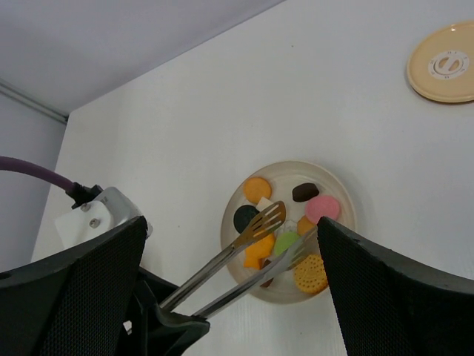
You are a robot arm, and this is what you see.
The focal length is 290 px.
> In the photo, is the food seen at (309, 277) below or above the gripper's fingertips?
below
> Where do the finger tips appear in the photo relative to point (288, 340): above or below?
above
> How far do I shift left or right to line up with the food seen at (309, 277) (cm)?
right by 9 cm
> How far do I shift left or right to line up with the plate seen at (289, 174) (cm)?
right by 8 cm
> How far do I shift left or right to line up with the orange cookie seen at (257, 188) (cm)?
right by 3 cm
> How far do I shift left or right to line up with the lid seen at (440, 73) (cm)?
right by 26 cm
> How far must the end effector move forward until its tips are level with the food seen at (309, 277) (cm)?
about 6 cm
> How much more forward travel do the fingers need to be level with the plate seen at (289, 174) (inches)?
about 8 in
